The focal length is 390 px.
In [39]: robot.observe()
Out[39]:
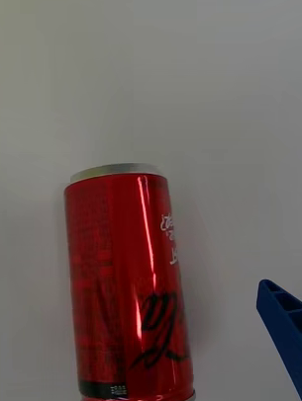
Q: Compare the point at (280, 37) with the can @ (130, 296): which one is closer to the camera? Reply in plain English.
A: Between the point at (280, 37) and the can @ (130, 296), the one more in the foreground is the can @ (130, 296).
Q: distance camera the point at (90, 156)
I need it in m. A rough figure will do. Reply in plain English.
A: The camera is separated from the point at (90, 156) by 0.23 m.
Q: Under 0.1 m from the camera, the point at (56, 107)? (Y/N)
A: N
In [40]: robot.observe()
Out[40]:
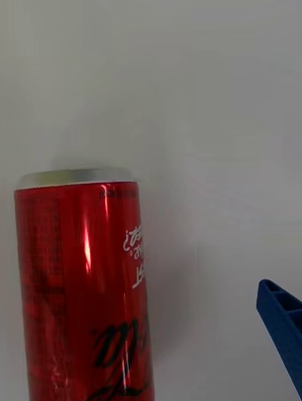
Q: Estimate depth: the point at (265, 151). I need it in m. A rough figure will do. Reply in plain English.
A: The camera is separated from the point at (265, 151) by 0.19 m.
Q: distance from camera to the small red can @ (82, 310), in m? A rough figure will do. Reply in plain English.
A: From the lens, the small red can @ (82, 310) is about 0.14 m away.
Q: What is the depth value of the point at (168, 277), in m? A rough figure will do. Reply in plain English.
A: The photo places the point at (168, 277) at a depth of 0.19 m.
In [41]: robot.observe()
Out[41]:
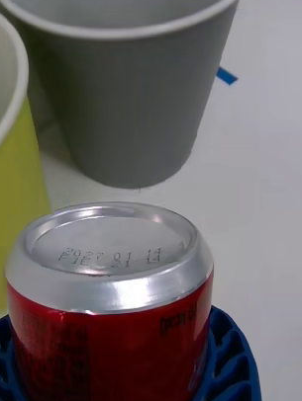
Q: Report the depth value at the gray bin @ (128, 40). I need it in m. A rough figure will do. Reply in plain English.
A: The camera depth at the gray bin @ (128, 40) is 0.25 m.
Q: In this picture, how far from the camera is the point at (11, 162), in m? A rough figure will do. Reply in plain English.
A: From the lens, the point at (11, 162) is about 0.23 m away.
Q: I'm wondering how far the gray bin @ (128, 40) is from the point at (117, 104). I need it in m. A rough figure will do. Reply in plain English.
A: The vector from the point at (117, 104) to the gray bin @ (128, 40) has a length of 0.07 m.
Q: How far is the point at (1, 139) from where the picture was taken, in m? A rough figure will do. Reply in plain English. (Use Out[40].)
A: The photo places the point at (1, 139) at a depth of 0.19 m.
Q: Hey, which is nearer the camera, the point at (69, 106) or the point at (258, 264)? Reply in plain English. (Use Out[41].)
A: Of the point at (69, 106) and the point at (258, 264), nearest the camera position is the point at (69, 106).
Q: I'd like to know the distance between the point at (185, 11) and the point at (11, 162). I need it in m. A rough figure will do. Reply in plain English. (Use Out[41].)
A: The segment joining the point at (185, 11) and the point at (11, 162) has a length of 0.28 m.
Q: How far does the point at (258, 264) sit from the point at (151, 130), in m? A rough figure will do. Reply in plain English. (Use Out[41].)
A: A straight line from the point at (151, 130) to the point at (258, 264) would be 0.17 m long.
